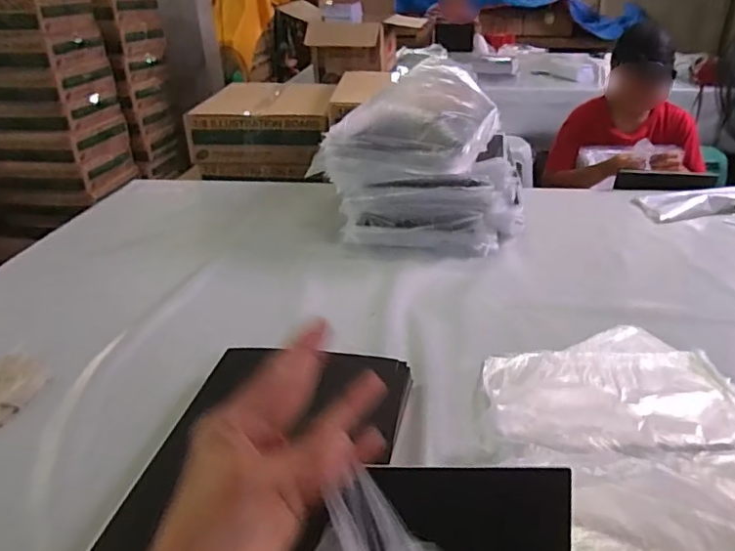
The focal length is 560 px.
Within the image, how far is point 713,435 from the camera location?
682mm

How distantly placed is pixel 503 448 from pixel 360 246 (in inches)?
24.67

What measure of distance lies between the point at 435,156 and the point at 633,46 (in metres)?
0.957

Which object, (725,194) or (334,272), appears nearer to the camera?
(334,272)

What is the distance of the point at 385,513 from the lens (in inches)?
11.25

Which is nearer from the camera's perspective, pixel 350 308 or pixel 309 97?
pixel 350 308

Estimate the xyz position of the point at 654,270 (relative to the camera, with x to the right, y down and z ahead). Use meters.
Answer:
(0.591, -0.011, 1.111)

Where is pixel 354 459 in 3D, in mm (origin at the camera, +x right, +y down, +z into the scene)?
(-7, 99, 300)

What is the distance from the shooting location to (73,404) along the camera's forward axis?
0.799 m

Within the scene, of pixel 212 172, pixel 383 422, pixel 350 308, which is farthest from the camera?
pixel 212 172

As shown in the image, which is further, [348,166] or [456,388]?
[348,166]

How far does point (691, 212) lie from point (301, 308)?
3.239 ft

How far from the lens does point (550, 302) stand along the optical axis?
1021mm

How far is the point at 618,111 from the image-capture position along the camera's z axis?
1.673 metres

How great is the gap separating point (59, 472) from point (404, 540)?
0.591m

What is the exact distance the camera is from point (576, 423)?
691 mm

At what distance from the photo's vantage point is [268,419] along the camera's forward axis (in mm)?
319

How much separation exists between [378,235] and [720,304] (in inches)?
26.46

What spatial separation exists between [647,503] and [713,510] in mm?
66

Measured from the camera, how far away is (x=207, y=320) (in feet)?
3.102

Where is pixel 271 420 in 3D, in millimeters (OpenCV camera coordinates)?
(-54, 82, 320)

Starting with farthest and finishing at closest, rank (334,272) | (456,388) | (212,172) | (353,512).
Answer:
1. (212,172)
2. (334,272)
3. (456,388)
4. (353,512)

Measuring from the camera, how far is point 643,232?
1261mm
